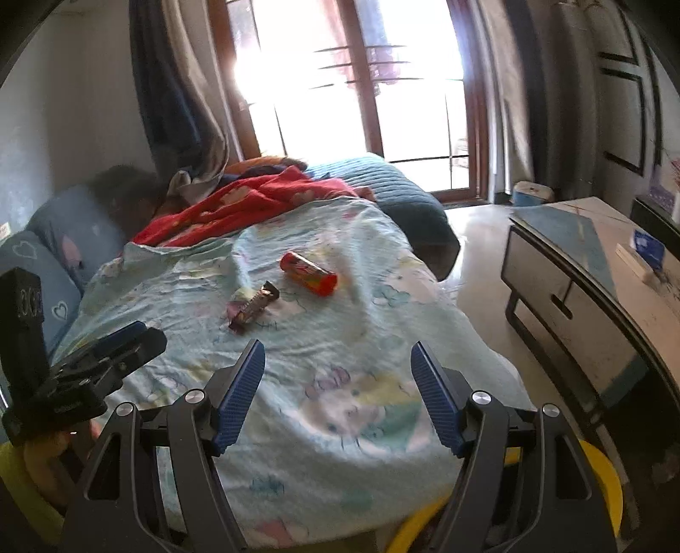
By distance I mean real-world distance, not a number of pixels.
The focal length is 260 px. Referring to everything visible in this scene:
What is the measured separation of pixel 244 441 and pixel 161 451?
103mm

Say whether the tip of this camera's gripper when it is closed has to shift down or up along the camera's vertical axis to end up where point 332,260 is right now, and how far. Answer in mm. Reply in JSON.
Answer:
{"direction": "up", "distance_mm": 64}

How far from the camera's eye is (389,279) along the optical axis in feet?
1.093

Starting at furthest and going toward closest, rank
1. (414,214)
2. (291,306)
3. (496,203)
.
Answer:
1. (496,203)
2. (414,214)
3. (291,306)

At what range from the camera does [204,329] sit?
31.7cm

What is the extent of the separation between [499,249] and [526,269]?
0.699 m

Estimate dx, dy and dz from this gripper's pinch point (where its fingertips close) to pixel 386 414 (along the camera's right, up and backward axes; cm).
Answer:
(3.9, -7.5, -6.5)

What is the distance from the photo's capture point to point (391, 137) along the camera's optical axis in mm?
1582

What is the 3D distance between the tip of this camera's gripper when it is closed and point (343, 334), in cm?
14.7

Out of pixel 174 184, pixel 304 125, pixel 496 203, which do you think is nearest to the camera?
pixel 174 184

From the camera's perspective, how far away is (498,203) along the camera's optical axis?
1699 mm

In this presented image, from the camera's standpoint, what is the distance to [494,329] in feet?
2.921

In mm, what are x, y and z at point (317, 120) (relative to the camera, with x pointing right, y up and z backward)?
(-135, 1038, -1470)

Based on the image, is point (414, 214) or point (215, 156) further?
point (215, 156)

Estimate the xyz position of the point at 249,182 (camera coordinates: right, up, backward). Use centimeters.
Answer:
(-25.7, 28.0, -68.4)

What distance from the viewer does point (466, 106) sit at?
4.621ft

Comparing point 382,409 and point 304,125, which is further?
point 304,125

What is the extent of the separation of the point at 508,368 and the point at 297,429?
0.206m

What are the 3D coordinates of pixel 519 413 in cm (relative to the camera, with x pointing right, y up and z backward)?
(6.3, -4.6, -6.6)

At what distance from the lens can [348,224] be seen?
467 mm

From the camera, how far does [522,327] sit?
813 millimetres

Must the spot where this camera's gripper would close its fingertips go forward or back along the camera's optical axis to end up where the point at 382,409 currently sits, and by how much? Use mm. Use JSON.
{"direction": "forward", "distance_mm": 69}

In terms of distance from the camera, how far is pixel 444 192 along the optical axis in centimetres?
181.4

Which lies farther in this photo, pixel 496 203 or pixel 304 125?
pixel 496 203

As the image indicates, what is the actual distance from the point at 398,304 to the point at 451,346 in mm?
84

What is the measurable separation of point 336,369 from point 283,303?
0.126 metres

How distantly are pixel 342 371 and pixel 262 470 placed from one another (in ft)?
0.389
